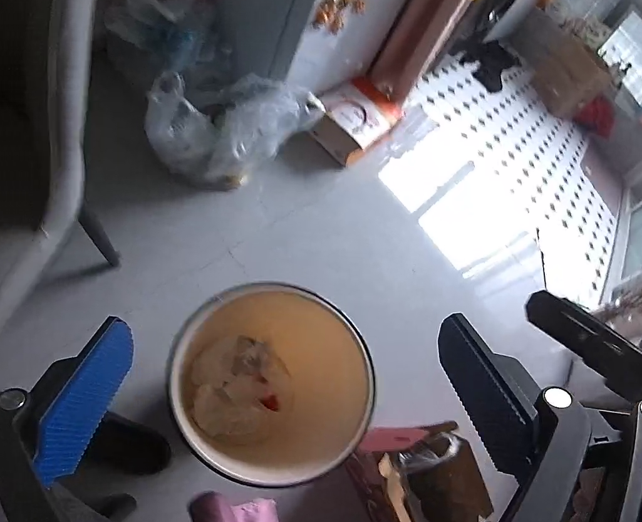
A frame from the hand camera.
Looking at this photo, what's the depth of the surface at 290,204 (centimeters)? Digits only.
99.8

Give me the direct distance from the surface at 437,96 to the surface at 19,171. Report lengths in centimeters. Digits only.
151.2

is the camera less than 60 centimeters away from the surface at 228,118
No

